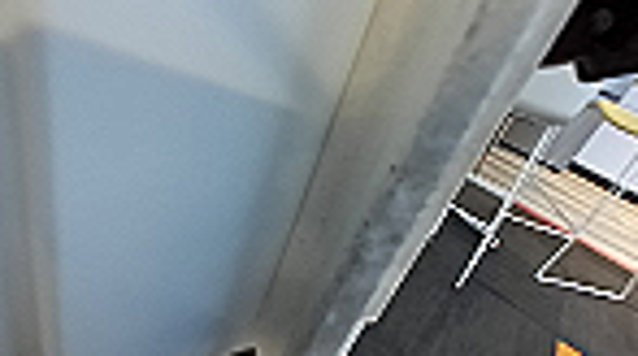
Which is the far one, the spot at pixel (444, 336) or the spot at pixel (553, 188)? Use a full sentence.
=> Depth comparison of the spot at pixel (444, 336) and the spot at pixel (553, 188): the farther is the spot at pixel (553, 188).
Which is the far one, the spot at pixel (562, 119) or the spot at pixel (514, 141)? Use a full sentence.
=> Depth comparison of the spot at pixel (562, 119) and the spot at pixel (514, 141): the farther is the spot at pixel (514, 141).
How far back from the lens is the spot at pixel (622, 214), in m? A rough figure will do. Tell me briefly.
=> The spot at pixel (622, 214) is at a depth of 3.0m.
